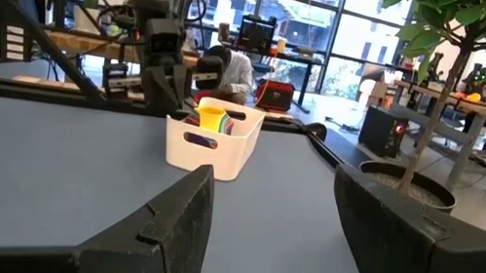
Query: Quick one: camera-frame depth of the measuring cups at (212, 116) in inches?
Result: 21.5 in.
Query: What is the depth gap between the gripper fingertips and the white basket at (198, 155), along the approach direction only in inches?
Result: 13.8 in.
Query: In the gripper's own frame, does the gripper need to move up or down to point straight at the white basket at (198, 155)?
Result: Down.
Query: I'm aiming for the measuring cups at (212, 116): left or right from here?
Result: Left.
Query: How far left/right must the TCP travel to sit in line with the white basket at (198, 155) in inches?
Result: Left 3.9 in.
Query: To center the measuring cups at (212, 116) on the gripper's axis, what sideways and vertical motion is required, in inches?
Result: Left 3.3 in, down 4.5 in.
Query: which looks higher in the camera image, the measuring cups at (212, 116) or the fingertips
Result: The measuring cups at (212, 116).
